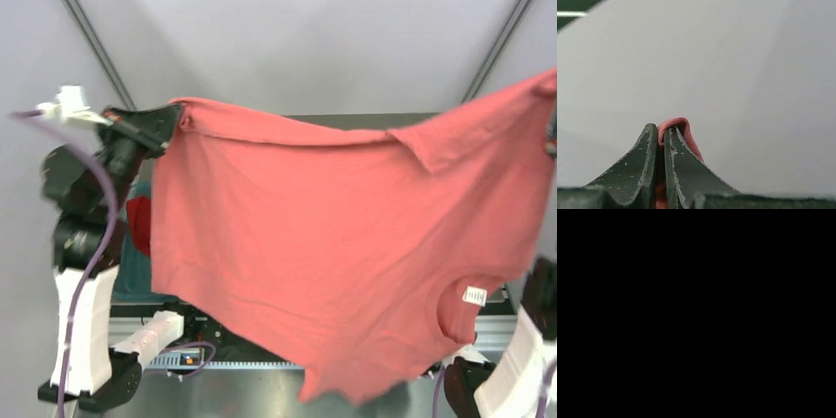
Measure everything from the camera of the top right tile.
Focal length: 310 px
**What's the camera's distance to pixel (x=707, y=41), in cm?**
About 74.9 centimeters.

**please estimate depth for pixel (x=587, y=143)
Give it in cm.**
90.5 centimeters from the camera.

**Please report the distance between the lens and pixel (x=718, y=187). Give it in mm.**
It's about 79 millimeters away.

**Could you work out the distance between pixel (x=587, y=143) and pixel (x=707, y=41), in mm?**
They're about 472 millimeters apart.

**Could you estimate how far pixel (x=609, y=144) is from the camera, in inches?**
Its depth is about 35.0 inches.

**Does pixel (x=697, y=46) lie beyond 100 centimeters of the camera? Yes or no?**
no

